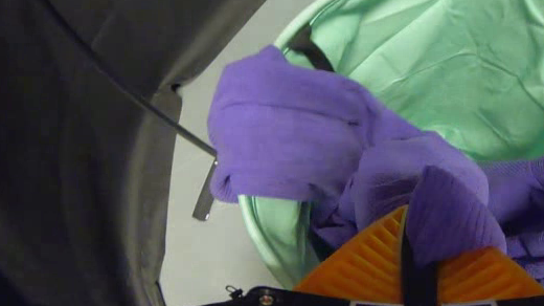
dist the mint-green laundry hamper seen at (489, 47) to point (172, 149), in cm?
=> Roughly 61.7 centimetres
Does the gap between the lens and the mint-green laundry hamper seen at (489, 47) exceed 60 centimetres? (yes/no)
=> No
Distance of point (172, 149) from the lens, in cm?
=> Roughly 69.3 centimetres
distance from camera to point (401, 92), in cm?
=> Roughly 34.2 centimetres
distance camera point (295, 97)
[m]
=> Roughly 0.189 metres
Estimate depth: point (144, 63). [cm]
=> Roughly 68.1 centimetres
